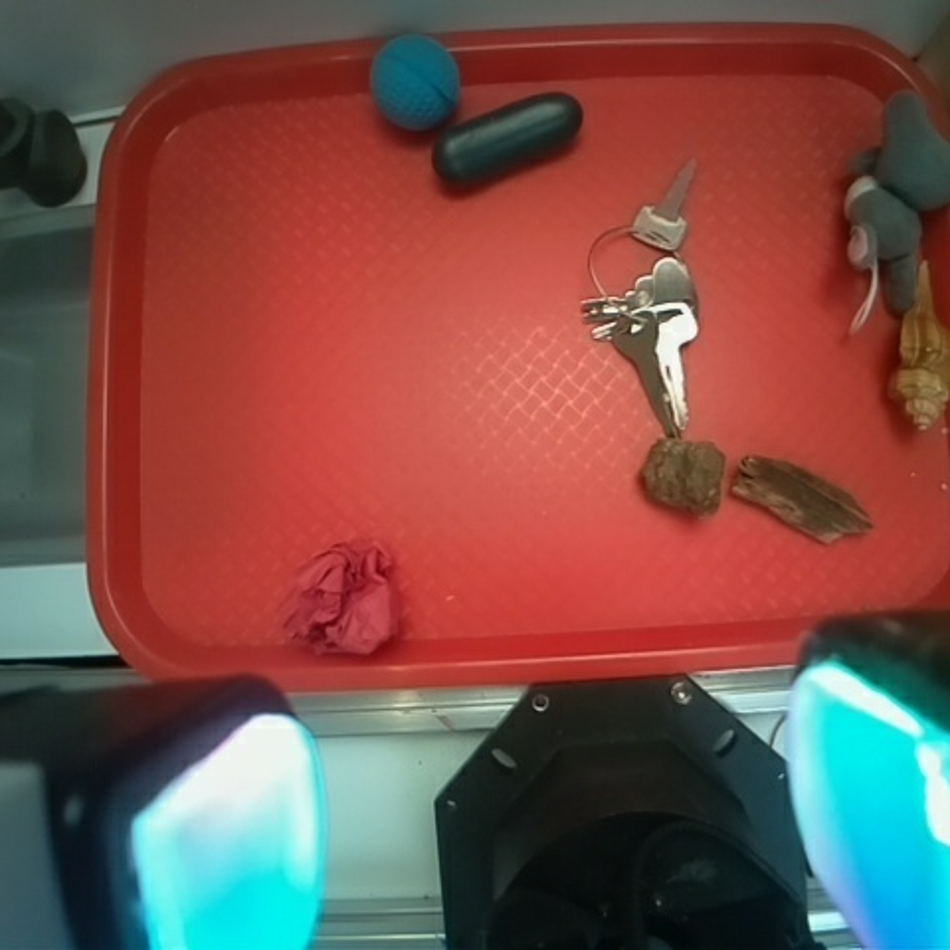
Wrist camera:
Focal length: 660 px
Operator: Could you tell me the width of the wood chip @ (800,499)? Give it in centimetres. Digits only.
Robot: 2.5
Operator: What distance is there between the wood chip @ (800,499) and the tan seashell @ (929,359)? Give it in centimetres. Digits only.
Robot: 8.4
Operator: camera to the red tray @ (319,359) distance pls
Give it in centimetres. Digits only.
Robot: 30.7
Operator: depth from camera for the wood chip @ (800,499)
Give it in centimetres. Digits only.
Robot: 28.7
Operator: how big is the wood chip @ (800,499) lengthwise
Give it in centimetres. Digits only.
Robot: 6.5
